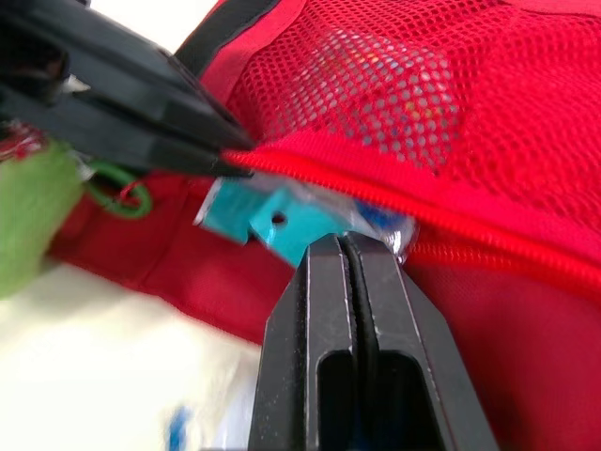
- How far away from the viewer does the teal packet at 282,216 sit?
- about 105 millimetres
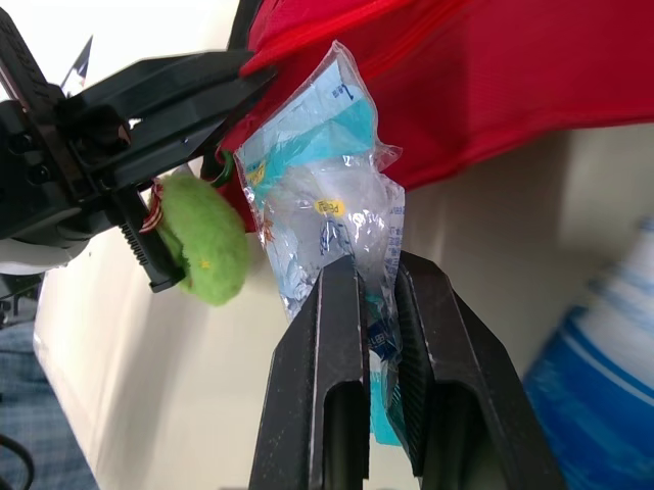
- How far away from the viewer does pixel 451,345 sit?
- about 64 millimetres
